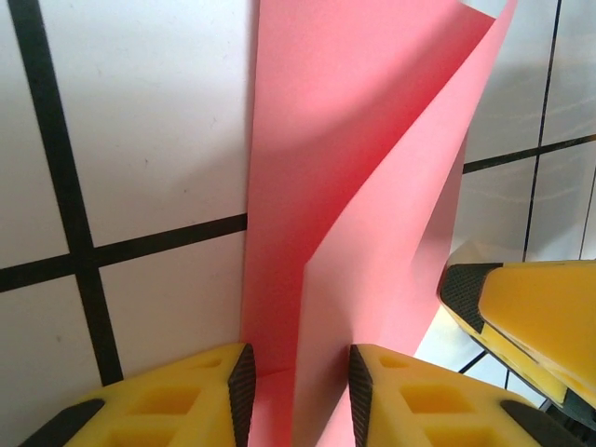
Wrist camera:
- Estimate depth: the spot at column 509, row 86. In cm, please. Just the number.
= 14.9
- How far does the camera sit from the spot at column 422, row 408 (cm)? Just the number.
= 7.3
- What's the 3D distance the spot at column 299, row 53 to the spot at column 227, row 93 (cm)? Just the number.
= 2.1
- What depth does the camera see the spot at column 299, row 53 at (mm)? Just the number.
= 85
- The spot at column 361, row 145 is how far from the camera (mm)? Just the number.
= 102
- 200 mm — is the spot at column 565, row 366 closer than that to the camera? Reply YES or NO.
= YES.
